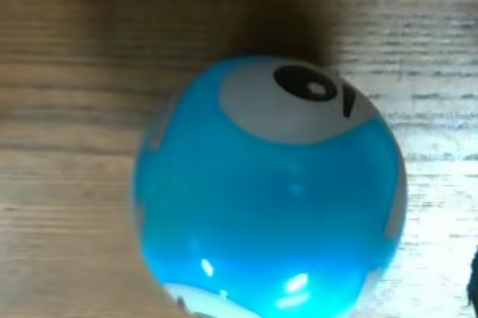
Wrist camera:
the blue ball physical width ... 5.5 centimetres
estimated depth of the blue ball ... 8.8 centimetres
